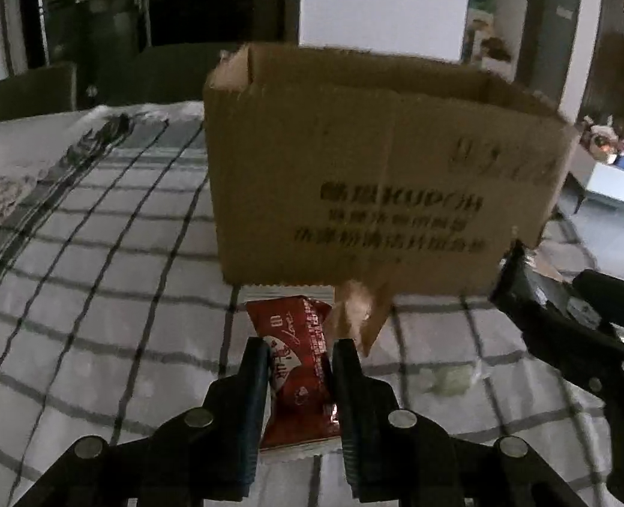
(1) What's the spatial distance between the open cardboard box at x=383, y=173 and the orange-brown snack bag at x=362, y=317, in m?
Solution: approximately 0.083m
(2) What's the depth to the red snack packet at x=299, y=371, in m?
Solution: approximately 0.115m
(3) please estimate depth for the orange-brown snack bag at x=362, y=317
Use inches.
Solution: approximately 8.3in
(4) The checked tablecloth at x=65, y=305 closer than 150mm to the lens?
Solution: no
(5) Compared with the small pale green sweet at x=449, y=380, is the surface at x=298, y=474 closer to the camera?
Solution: yes
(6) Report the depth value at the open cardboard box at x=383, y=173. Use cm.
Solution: approximately 20.1cm
